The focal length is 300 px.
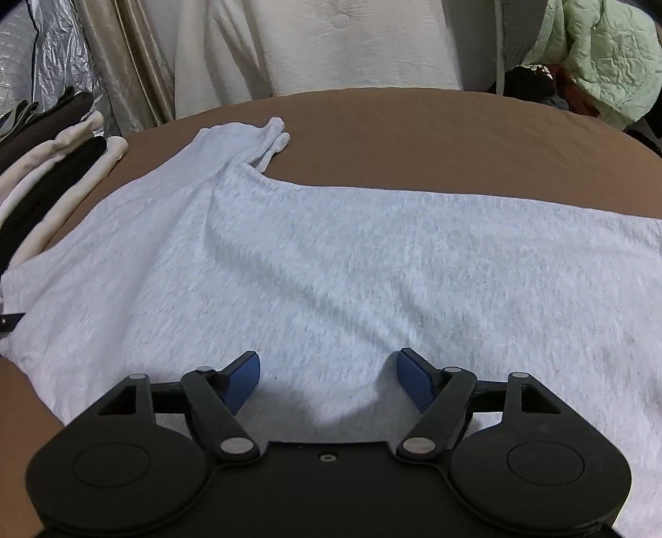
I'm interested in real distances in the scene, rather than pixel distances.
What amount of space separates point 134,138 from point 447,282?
0.772 meters

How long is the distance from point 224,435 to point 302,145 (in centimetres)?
33.2

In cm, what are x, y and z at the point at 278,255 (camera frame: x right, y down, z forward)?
(-3.0, -2.0, 19.7)

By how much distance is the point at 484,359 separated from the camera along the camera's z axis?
5.19 inches

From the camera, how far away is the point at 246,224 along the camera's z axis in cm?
22.4

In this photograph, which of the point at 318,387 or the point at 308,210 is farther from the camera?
the point at 308,210

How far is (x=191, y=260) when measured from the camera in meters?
0.211

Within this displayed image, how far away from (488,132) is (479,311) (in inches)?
11.02

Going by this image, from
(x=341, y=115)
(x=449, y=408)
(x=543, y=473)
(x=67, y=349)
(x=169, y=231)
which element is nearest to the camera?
(x=543, y=473)

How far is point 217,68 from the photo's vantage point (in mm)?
672

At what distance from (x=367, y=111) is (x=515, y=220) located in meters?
0.291

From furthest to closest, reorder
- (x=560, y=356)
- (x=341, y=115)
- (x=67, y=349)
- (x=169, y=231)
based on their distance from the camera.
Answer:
1. (x=341, y=115)
2. (x=169, y=231)
3. (x=67, y=349)
4. (x=560, y=356)

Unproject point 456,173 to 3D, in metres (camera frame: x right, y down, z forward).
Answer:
(0.118, -0.103, 0.246)

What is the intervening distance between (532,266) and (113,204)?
0.438 metres

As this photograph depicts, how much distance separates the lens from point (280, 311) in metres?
0.170

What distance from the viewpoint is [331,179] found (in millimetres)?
261

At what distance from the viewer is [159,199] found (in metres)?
0.288

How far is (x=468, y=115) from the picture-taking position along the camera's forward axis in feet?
1.133

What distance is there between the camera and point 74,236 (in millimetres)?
292

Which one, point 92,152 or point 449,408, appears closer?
point 449,408

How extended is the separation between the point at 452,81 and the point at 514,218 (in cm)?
61.3

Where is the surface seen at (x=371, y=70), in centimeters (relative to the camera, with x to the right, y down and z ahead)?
(11.0, -51.7, 59.7)
